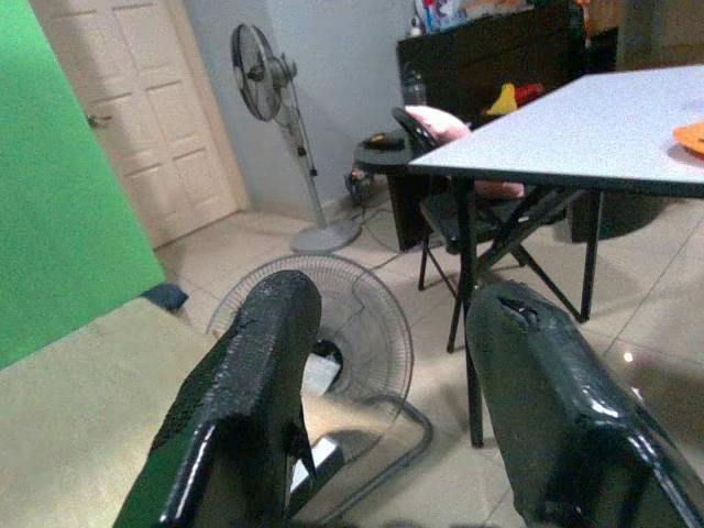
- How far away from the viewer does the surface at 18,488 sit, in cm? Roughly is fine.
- That's 30 cm.
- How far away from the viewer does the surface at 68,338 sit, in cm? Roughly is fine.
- That's 48 cm.
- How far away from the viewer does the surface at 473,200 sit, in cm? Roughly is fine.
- That's 77 cm.
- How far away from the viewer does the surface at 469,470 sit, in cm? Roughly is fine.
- That's 96 cm.
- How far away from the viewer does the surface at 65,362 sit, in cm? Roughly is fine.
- That's 44 cm.
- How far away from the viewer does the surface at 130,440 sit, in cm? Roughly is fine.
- That's 32 cm.
